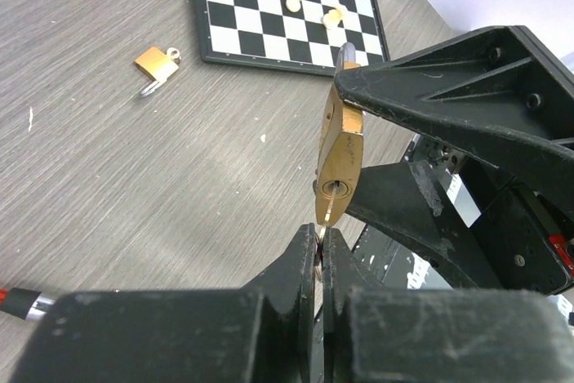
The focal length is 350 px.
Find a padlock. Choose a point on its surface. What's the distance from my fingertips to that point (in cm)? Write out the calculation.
Where the fingertips would meet: pixel (315, 231), depth: about 14.9 cm
Padlock: pixel (158, 62), depth: about 40.8 cm
Ahead = object depth - fingertip depth = 40.8 - 14.9 = 25.9 cm
Right of the fingertips: about -18.8 cm
Down from the fingertips: about -16.4 cm
Total distance = sqrt(ahead^2 + right^2 + down^2) = sqrt(25.9^2 + (-18.8)^2 + (-16.4)^2) = 36.0 cm
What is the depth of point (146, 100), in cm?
40.3
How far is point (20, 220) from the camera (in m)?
0.321
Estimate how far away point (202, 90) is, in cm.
44.0
